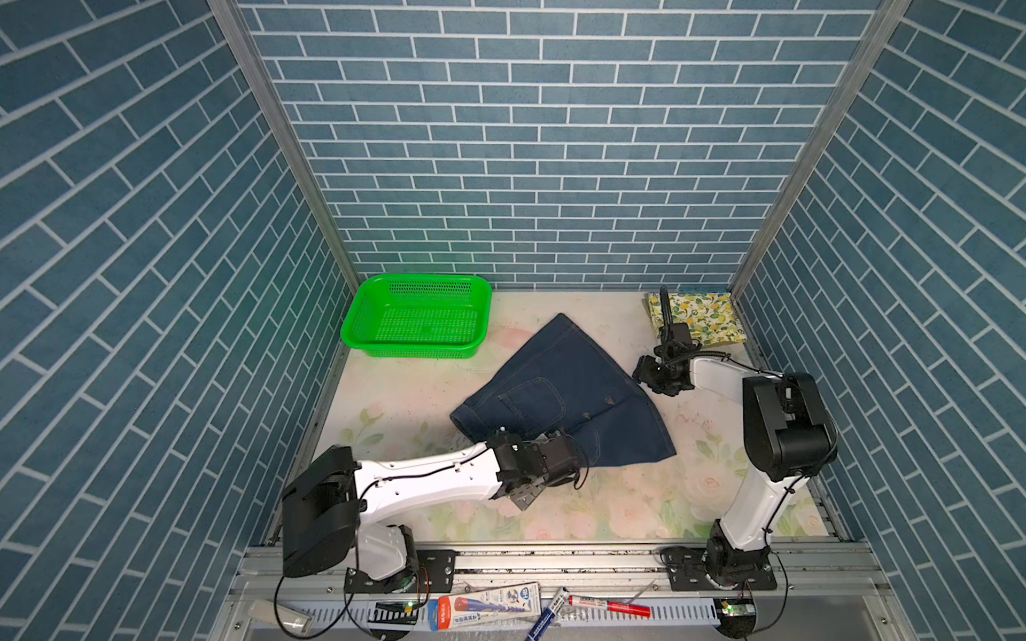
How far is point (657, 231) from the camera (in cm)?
111.3
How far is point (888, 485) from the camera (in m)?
0.74
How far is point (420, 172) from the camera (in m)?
0.98
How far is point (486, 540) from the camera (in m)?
0.80
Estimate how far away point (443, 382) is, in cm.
103.6
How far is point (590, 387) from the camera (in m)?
1.01
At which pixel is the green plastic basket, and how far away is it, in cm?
(388, 316), 118.1 cm
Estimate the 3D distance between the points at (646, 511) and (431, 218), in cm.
89.4
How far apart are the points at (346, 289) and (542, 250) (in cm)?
61.8
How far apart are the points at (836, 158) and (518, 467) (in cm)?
94.9
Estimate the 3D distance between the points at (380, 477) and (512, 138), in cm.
77.0
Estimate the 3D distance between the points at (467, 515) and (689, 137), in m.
0.98
